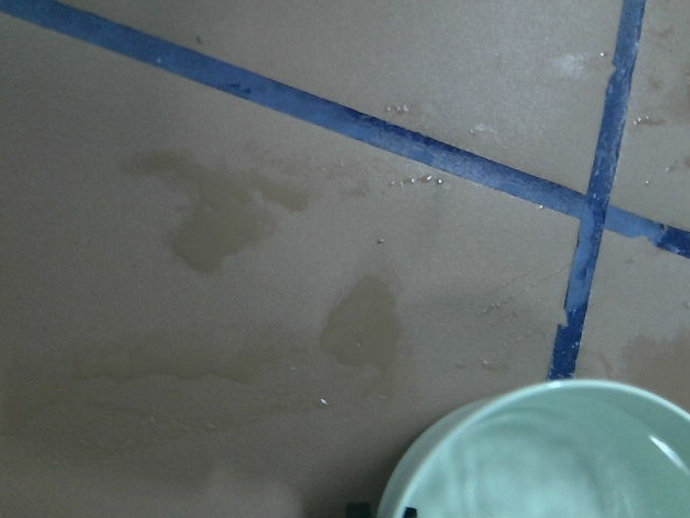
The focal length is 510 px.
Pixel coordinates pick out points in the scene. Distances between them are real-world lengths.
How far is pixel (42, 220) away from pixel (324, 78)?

10.1 centimetres

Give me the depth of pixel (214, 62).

16.9 centimetres

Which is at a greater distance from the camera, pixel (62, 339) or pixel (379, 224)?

pixel (379, 224)

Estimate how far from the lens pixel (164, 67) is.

16.6 centimetres

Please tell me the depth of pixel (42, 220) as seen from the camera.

15.4 centimetres

